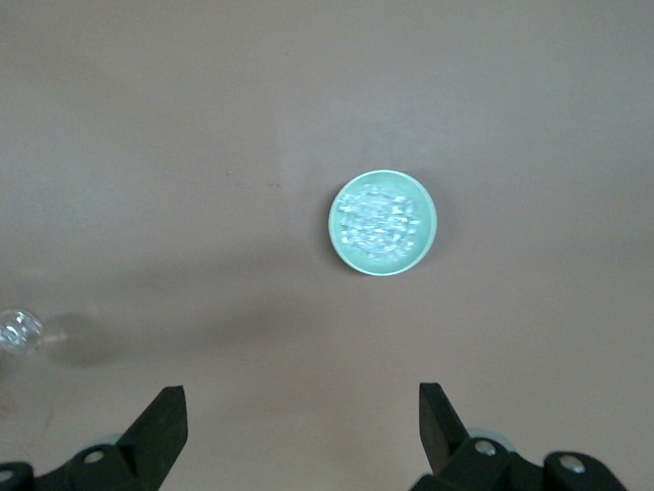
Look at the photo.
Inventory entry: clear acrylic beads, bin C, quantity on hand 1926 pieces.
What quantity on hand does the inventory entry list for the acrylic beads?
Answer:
1926 pieces
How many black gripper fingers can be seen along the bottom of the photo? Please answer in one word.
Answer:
Two
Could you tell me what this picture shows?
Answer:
A pale green bowl holding clear, shiny pieces sits on a plain greyish surface, with a clear glassy object at the left edge and two black gripper fingers at the bottom.
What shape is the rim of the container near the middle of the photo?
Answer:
Round, like a circle
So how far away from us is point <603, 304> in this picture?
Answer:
The picture puts point <603, 304> at a depth of 57.5 cm.
